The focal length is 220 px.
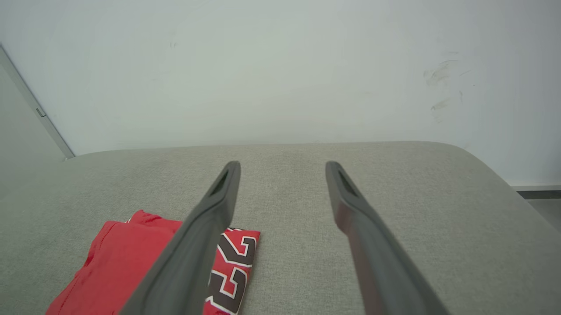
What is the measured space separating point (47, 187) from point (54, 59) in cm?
50.4

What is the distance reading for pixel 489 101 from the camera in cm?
58.1

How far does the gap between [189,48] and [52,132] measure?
0.766 m

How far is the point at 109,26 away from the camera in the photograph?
609mm

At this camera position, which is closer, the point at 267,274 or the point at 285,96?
the point at 267,274

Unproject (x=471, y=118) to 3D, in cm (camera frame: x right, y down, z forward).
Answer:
(56.8, -10.7, 61.2)

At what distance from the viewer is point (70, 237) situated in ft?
1.076

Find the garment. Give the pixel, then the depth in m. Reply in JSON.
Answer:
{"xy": [123, 261], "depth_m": 0.255}

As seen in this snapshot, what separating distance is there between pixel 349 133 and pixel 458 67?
0.328m

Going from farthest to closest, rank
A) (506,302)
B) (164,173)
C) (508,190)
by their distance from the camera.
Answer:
(164,173), (508,190), (506,302)

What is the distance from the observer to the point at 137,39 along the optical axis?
0.619 meters

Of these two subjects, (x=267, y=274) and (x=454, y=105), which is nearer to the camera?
(x=267, y=274)

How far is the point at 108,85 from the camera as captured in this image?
711 mm

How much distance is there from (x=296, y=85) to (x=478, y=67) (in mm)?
487

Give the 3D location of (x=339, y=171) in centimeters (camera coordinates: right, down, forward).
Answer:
(2.7, 0.8, 9.8)

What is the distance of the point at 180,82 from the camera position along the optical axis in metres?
0.672

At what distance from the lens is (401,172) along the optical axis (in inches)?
15.33

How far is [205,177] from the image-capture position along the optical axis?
427 mm
